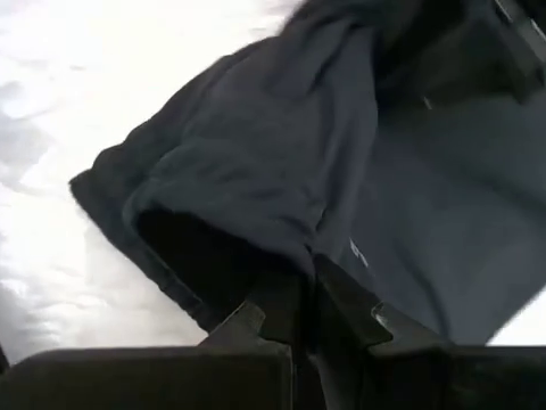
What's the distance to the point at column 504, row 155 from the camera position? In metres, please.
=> roughly 0.240 m
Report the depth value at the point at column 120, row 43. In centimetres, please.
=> roughly 19.3 cm
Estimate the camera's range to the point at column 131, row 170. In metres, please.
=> roughly 0.171 m
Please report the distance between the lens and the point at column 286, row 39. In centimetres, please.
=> roughly 19.1 cm
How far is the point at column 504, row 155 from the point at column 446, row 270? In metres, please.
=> roughly 0.084 m
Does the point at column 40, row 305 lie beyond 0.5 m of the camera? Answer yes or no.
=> no
